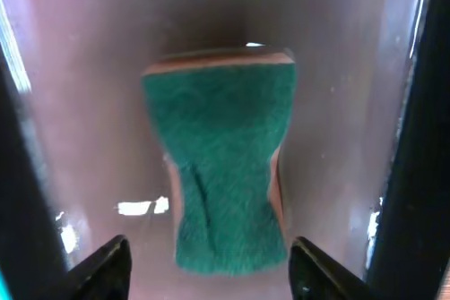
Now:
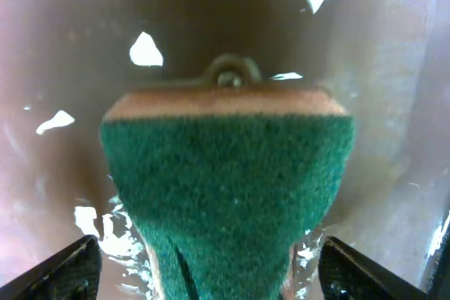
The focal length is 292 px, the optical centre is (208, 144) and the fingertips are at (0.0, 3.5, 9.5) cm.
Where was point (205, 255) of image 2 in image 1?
[211, 163]
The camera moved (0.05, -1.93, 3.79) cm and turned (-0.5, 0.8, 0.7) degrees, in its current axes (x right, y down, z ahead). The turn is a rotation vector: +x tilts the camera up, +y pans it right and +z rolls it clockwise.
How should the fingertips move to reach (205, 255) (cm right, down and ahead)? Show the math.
In image 1: (211, 163)
Lens distortion: small
With the camera's turn undone = (211, 163) rotated by (0.5, -0.8, -0.7) degrees = (207, 160)
Shift in y = 160 − 255 = -95 px
Pixels from centre = 160 − 144 = 16 px
Depth = (focal length × move down − pixels from centre × move ahead) ÷ shift = (292 × (-1.93) − 16 × 3.79) ÷ (-95) = (-563.56 − 60.64) ÷ (-95) = -624.2 ÷ (-95) = 6.6 cm
Right of the camera = (x − centre x) × depth ÷ focal length = (205 − 208) × 6.6 ÷ 292 = -0.1 cm
Down from the camera = (y − centre y) × depth ÷ focal length = (255 − 144) × 6.6 ÷ 292 = 2.5 cm
From the fingertips = (right, down, depth) − fingertips = (-0.1, 2.5, 6.6) − (0.0, 3.5, 9.5) = (-0.1, -1.0, -2.9) cm
Between the fingers? no
